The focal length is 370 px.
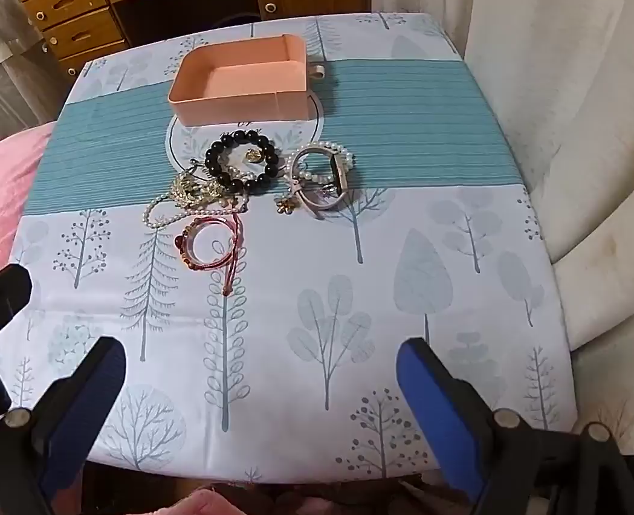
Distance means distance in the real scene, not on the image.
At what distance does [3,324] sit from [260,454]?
25.0 centimetres

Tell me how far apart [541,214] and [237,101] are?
14.85 inches

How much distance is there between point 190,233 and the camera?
1.223ft

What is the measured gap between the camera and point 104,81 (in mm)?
508

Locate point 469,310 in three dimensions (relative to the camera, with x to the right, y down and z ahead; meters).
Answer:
(0.148, 0.052, 0.332)

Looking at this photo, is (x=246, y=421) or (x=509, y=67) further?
(x=509, y=67)

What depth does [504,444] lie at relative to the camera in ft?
0.233

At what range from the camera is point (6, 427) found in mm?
57

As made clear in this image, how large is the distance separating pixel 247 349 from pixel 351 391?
0.101 meters

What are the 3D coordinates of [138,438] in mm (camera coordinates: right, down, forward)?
(-161, 175, 290)

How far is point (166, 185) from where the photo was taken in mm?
404

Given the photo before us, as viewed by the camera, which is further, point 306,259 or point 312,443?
point 306,259

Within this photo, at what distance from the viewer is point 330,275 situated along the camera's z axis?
352 millimetres

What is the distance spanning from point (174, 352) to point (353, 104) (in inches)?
14.15

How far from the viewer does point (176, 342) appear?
1.080 feet

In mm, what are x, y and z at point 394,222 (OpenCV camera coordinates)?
(80, -35, 373)

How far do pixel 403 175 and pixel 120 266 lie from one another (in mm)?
328

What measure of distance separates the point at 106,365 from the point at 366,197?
329 millimetres

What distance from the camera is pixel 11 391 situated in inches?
11.87

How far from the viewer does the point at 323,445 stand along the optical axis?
0.950ft

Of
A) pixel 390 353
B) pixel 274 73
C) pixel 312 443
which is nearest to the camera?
pixel 312 443

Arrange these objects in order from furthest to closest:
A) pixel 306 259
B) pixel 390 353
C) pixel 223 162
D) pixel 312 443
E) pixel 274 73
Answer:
pixel 274 73 → pixel 223 162 → pixel 306 259 → pixel 390 353 → pixel 312 443

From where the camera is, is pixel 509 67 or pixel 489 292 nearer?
pixel 489 292
